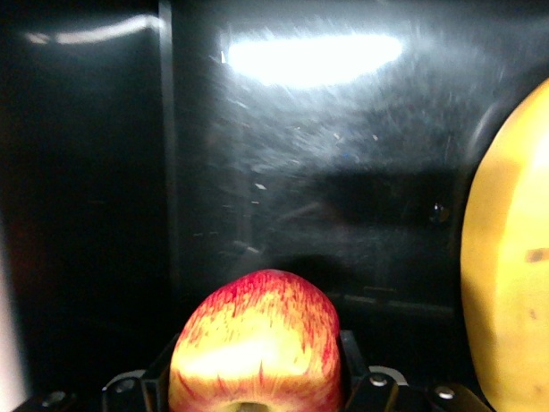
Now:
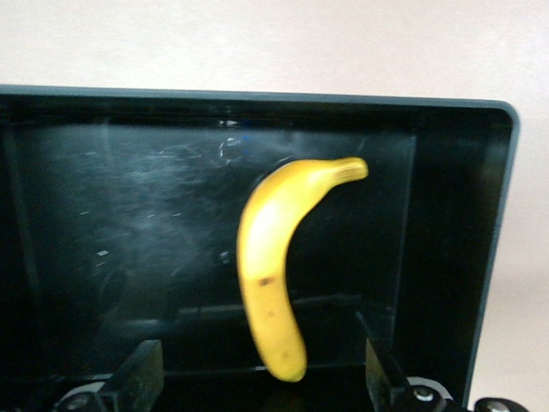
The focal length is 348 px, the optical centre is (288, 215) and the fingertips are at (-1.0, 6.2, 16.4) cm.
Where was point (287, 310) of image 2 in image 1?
out of view
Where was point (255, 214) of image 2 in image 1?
[543, 127]
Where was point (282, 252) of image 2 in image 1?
out of view
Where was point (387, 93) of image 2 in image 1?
out of view
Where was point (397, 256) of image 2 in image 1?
out of view
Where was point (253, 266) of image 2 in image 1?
[525, 222]
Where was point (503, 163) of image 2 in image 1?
out of view
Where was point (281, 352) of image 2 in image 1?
[531, 382]
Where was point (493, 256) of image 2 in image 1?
out of view
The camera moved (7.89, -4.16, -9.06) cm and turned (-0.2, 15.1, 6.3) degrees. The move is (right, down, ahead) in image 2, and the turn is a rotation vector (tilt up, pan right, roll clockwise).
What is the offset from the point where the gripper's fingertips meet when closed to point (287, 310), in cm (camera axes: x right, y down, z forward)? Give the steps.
Same point in image 1: out of view, so can't triangulate
Depth by eye ≈ 26.6 cm
Right of the camera = (x - centre x) * depth / focal length = (287 - 288) * 26.6 / 348 = -0.1 cm
Down from the camera = (y - centre y) * depth / focal length = (310 - 215) * 26.6 / 348 = 7.3 cm
From the fingertips = (right, down, depth) - fingertips = (-0.1, 7.3, 26.6) - (-1.0, 6.2, 16.4) = (0.9, 1.1, 10.2) cm
Between the fingers? no
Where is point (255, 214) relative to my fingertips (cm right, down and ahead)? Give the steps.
Same point in image 1: (543, 127)
Lens distortion: small
Without the rotation = (543, 127) rotated by (0.2, -15.1, -6.3) degrees = (414, 118)
Shift in x = 414 - 255 = 159 px
Pixels from centre = 414 - 288 = 126 px
Depth = (focal length * move right - pixels from centre * move ahead) / shift = (348 * 7.89 - 126 * (-9.06)) / 159 = (2745.72 - (-1141.56)) / 159 = 3887.28 / 159 = 24.4 cm
Right of the camera = (x - centre x) * depth / focal length = (255 - 288) * 24.4 / 348 = -2.3 cm
Down from the camera = (y - centre y) * depth / focal length = (214 - 215) * 24.4 / 348 = -0.1 cm
From the fingertips = (right, down, depth) - fingertips = (-2.3, -0.1, 24.4) - (-1.0, 6.2, 16.4) = (-1.3, -6.3, 8.0) cm
Between the fingers? no
